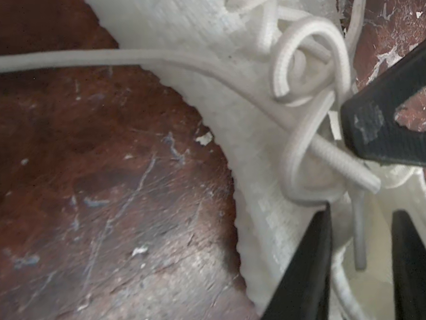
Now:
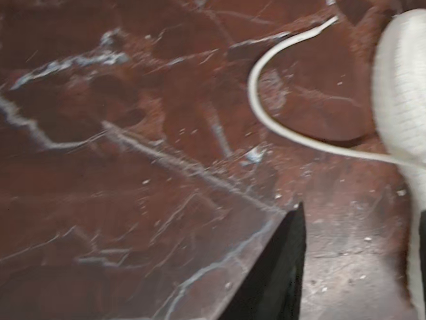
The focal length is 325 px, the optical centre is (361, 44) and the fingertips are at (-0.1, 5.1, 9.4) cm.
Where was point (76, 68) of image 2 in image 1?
out of view
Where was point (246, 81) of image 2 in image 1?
out of view
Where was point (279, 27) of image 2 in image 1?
out of view
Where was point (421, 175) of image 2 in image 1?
[213, 94]
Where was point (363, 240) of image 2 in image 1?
[133, 256]
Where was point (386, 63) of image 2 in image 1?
out of view
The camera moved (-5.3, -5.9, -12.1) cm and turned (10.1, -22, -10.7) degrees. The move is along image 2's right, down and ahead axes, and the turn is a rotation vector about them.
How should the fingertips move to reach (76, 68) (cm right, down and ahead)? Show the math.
Match in image 1: out of view, so can't triangulate
Depth: about 19.3 cm
Right of the camera = (x - centre x) * depth / focal length = (76 - 361) * 19.3 / 325 = -16.9 cm
Down from the camera = (y - centre y) * depth / focal length = (68 - 44) * 19.3 / 325 = 1.4 cm
From the fingertips = (right, down, depth) - fingertips = (-16.9, 1.4, 19.3) - (-0.1, 5.1, 9.4) = (-16.8, -3.7, 9.9) cm
Between the fingers? no
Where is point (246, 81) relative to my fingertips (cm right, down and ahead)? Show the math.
Match in image 1: out of view, so can't triangulate
Depth: about 23.0 cm
Right of the camera: about -8.2 cm
Down from the camera: about 2.4 cm
From the fingertips = (right, down, depth) - fingertips = (-8.2, 2.4, 23.0) - (-0.1, 5.1, 9.4) = (-8.1, -2.7, 13.6) cm
Between the fingers? no
